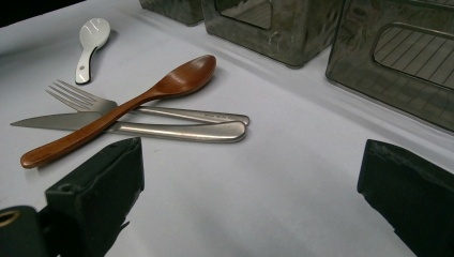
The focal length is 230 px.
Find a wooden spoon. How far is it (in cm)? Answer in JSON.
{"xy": [134, 101], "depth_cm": 20.7}
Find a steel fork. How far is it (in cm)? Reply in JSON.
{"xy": [80, 96], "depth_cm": 23.8}
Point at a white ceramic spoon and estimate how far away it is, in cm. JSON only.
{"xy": [90, 36], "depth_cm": 31.8}
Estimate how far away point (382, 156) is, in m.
0.073
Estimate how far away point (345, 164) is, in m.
0.155
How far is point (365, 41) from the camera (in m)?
0.169
